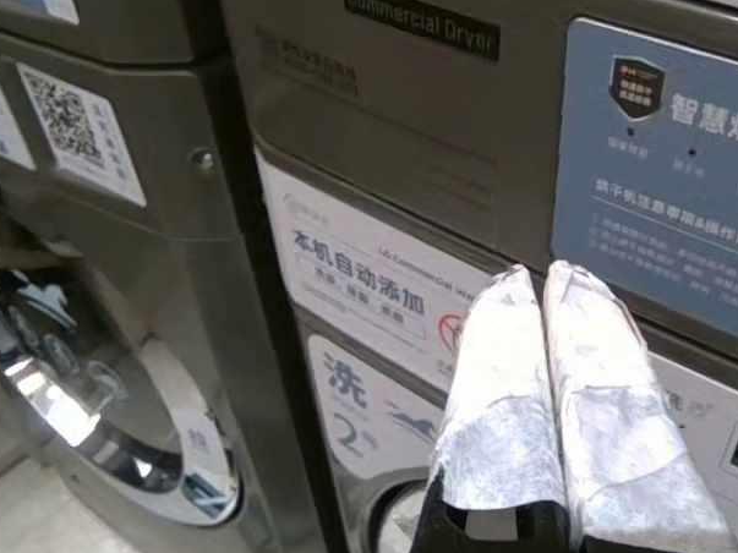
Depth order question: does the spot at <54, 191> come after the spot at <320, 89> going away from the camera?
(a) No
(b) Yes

(b)

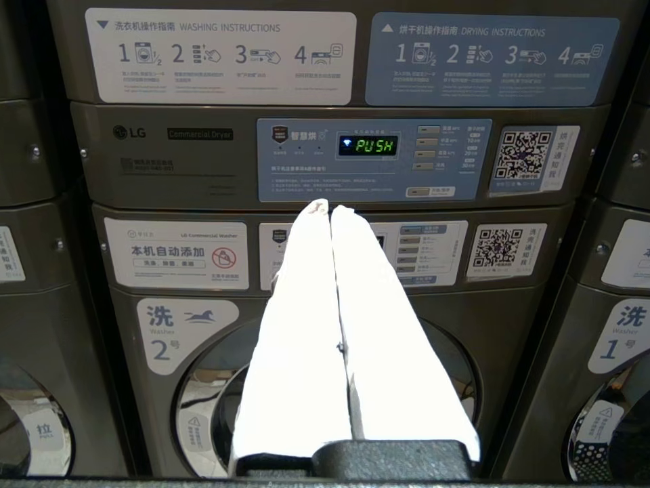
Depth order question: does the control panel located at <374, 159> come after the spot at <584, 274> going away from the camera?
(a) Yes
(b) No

(b)

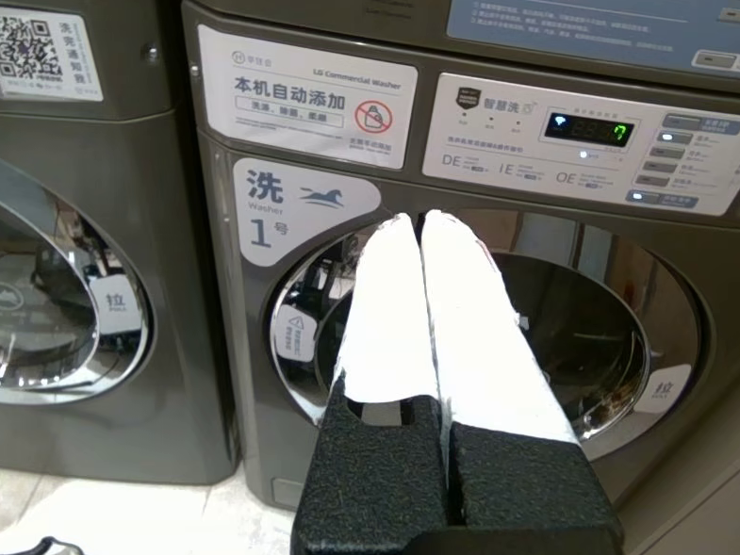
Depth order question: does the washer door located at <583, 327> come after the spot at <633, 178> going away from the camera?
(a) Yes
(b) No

(a)

